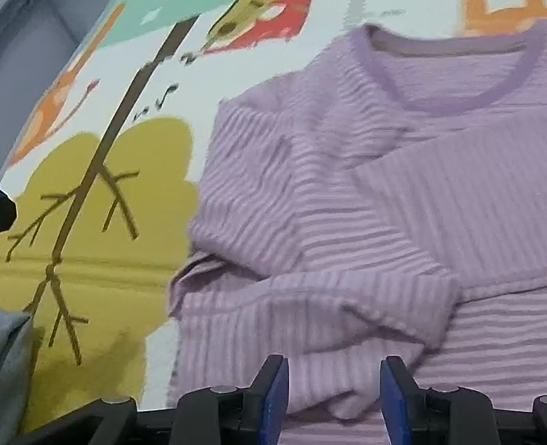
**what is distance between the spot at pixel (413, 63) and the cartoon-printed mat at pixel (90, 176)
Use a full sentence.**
Taking depth into account, the spot at pixel (413, 63) and the cartoon-printed mat at pixel (90, 176) are 34.9 cm apart.

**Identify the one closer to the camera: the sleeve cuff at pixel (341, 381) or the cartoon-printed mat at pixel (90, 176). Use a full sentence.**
Between the sleeve cuff at pixel (341, 381) and the cartoon-printed mat at pixel (90, 176), the one more in the foreground is the sleeve cuff.

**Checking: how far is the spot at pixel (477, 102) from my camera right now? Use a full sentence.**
Seen from the camera, the spot at pixel (477, 102) lies at a depth of 37.2 cm.

